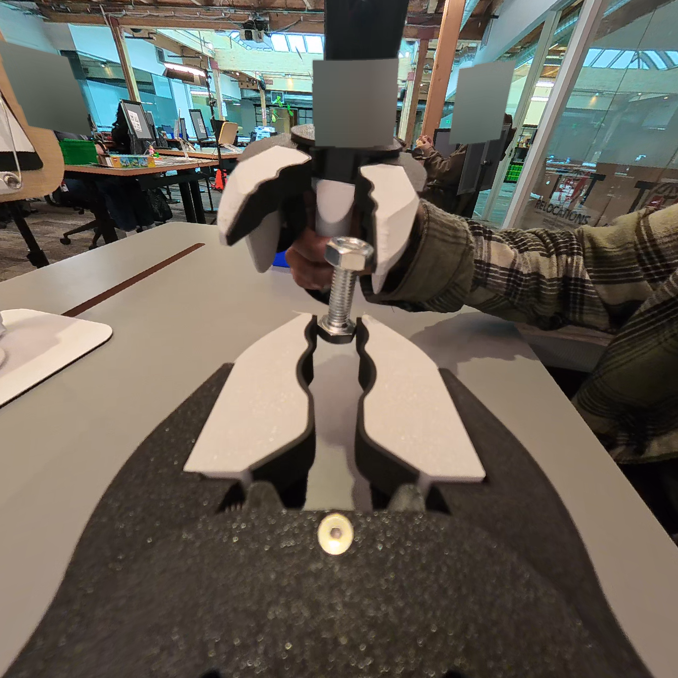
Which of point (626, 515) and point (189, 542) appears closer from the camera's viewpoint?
point (189, 542)

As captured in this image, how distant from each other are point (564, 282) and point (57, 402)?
522mm

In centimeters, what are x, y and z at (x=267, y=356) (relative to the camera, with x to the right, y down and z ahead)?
(-2.4, 0.6, 9.7)

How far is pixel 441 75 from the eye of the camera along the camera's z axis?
119.43 inches

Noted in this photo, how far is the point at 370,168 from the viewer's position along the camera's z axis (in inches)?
6.30

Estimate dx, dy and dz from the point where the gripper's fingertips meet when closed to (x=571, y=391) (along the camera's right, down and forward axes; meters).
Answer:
(0.356, 0.090, 0.289)

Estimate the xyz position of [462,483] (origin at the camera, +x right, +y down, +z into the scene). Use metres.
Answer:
(0.027, 0.032, 0.062)

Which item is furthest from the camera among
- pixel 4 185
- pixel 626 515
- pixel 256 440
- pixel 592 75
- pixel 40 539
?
pixel 592 75

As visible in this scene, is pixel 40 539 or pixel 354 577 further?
pixel 40 539

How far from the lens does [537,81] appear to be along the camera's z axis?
3711mm

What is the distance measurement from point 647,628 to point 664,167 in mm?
3665

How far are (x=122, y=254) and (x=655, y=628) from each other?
0.768 meters

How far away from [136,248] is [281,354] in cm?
64.3

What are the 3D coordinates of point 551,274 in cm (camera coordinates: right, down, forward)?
(23.9, -7.2, 32.0)

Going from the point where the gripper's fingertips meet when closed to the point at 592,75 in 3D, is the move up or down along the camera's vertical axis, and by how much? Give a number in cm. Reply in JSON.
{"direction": "up", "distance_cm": 276.5}

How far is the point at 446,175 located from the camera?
1711 millimetres

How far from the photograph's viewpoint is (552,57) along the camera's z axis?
3711 mm

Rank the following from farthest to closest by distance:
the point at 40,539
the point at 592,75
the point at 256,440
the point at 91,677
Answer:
1. the point at 592,75
2. the point at 40,539
3. the point at 256,440
4. the point at 91,677

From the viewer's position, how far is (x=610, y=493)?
0.211m

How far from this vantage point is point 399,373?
0.092 m

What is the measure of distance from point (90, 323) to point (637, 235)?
0.614 meters

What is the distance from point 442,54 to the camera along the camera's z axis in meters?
2.952

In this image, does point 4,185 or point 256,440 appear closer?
point 256,440

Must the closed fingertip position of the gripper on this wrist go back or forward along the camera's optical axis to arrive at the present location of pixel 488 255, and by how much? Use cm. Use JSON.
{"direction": "forward", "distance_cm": 17.0}

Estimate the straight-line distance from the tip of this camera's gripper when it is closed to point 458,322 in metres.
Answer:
0.315

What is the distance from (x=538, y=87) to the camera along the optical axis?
3.900m

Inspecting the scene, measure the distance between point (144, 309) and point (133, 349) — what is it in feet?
0.310
